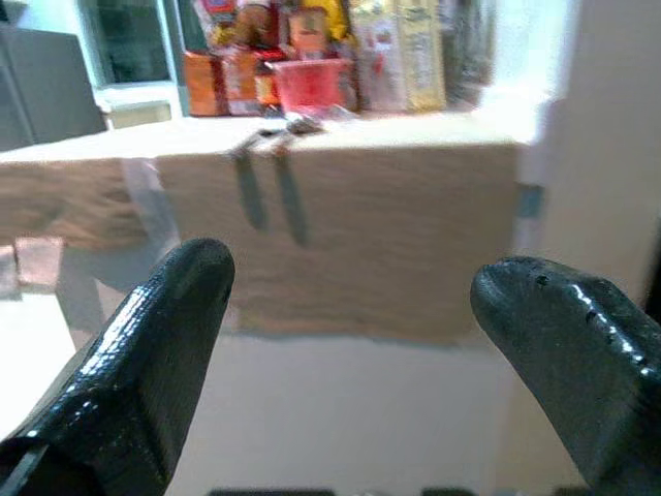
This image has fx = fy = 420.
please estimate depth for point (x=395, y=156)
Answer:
Roughly 37.0 cm
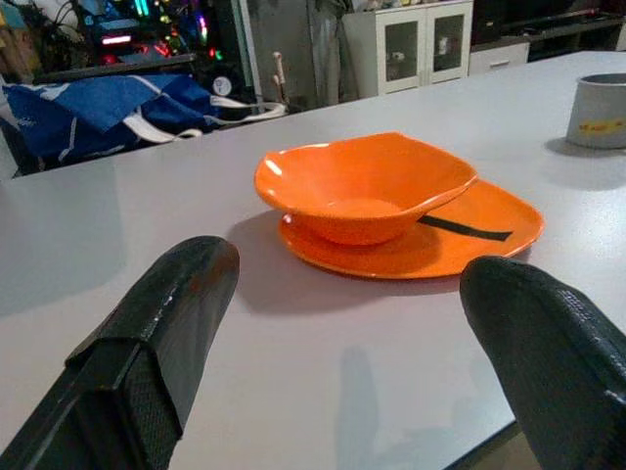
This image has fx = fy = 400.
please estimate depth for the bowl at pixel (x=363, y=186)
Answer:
Roughly 41.6 cm
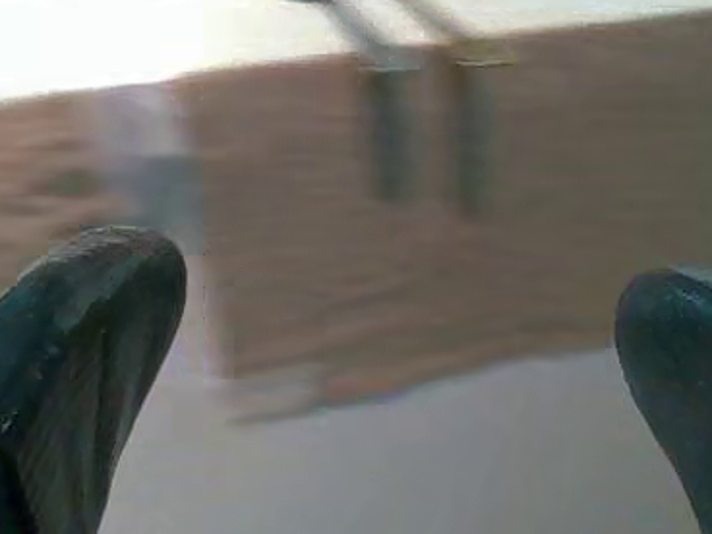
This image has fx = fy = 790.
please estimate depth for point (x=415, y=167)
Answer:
Roughly 37.5 cm
